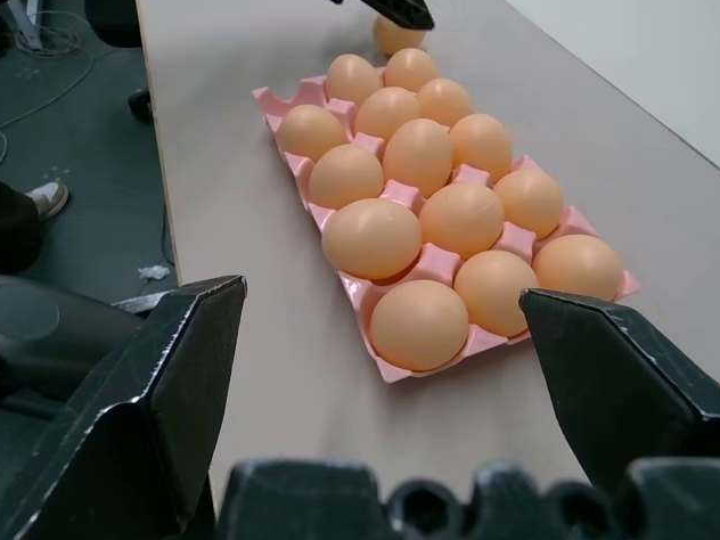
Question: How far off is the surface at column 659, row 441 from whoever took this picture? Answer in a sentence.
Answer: Along the camera's viewing axis, the surface at column 659, row 441 is 62mm out.

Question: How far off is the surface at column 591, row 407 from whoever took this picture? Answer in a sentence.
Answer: Along the camera's viewing axis, the surface at column 591, row 407 is 77mm out.

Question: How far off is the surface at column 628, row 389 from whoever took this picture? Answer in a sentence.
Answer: Along the camera's viewing axis, the surface at column 628, row 389 is 68mm out.

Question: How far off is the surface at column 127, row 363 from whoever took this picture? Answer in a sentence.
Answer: Along the camera's viewing axis, the surface at column 127, row 363 is 60mm out.

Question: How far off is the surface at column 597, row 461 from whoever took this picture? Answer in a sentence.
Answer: Along the camera's viewing axis, the surface at column 597, row 461 is 76mm out.

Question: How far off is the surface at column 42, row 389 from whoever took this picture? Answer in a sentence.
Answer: Along the camera's viewing axis, the surface at column 42, row 389 is 361mm out.

